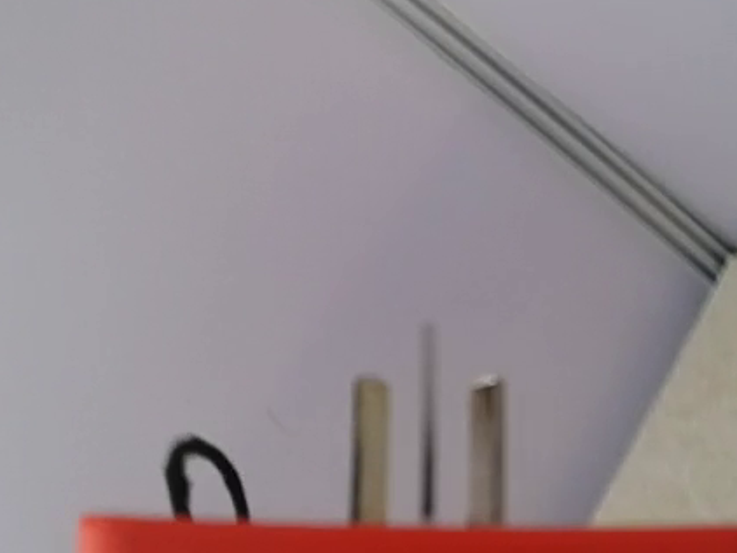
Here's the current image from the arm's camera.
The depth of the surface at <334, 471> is 798 mm.
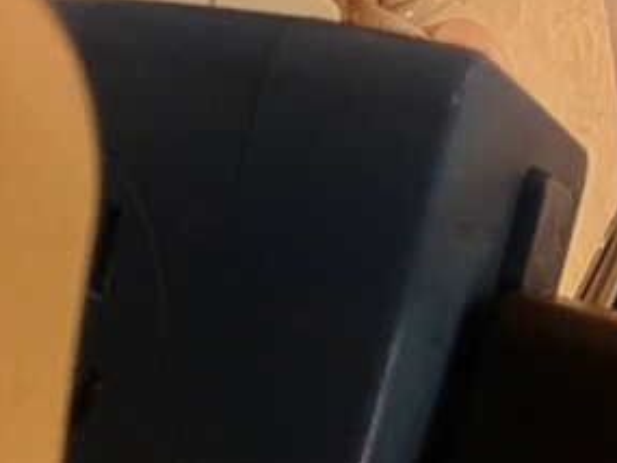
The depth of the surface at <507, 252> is 67 mm.
